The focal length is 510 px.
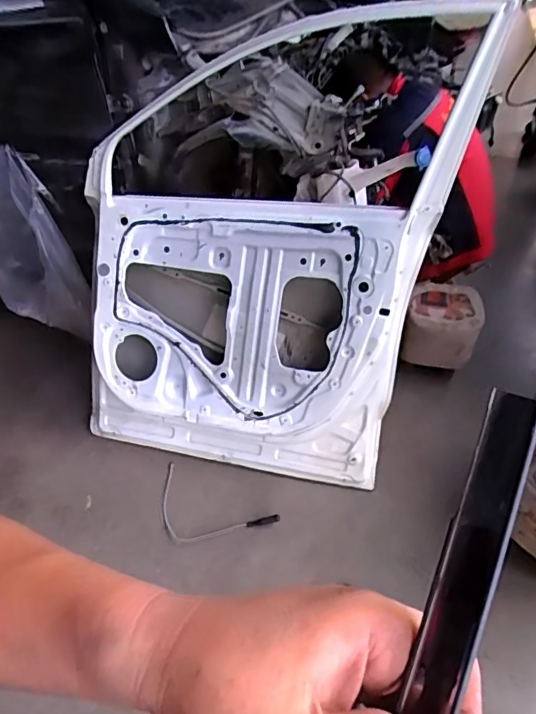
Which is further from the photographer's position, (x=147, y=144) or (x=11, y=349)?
(x=11, y=349)

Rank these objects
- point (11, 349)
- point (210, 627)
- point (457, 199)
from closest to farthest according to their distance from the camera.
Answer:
point (210, 627) < point (457, 199) < point (11, 349)

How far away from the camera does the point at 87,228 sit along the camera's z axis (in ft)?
5.781

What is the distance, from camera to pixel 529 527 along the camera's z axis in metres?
1.311

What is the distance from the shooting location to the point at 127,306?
1.596 m

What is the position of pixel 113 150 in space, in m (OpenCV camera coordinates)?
(-0.445, -0.591, 1.487)

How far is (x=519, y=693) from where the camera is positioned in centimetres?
117.1

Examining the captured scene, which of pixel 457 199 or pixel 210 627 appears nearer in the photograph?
pixel 210 627

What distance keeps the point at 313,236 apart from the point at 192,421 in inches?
26.97

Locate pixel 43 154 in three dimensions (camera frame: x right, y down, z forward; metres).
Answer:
(-0.701, -0.631, 1.611)

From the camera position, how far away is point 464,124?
1.259m

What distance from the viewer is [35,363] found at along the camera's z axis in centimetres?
214.4

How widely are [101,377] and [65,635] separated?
1.565 m

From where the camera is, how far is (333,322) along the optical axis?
1520 mm

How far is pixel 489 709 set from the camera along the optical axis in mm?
1144

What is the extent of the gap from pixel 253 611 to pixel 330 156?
1.420 meters

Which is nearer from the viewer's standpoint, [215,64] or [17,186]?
[215,64]

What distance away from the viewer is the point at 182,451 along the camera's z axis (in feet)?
5.648

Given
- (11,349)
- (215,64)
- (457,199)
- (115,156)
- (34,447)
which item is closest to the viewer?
(215,64)

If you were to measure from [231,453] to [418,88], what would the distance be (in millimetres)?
1380

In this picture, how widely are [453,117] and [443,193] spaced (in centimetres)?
17.1

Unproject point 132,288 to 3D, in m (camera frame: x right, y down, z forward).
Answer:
(-0.467, -0.235, 1.751)

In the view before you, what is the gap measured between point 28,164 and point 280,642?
6.022 feet
